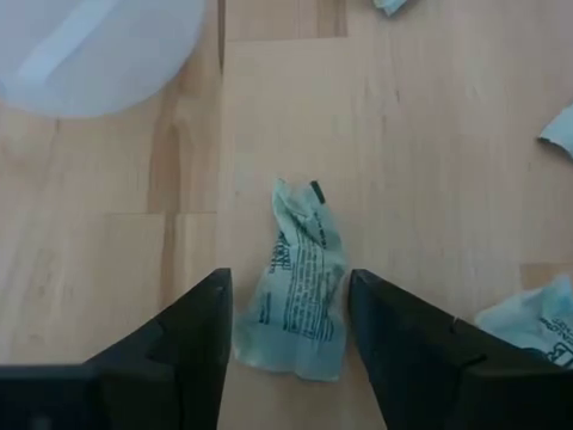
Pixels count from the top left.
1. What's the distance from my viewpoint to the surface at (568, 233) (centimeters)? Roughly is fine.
about 12 cm
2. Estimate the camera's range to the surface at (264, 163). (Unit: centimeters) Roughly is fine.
about 12 cm
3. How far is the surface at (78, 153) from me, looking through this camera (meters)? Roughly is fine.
about 0.12 m
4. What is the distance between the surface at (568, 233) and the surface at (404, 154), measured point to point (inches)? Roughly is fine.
about 2 in
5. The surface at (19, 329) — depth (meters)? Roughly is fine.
about 0.11 m
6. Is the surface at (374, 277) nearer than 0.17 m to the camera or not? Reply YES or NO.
YES
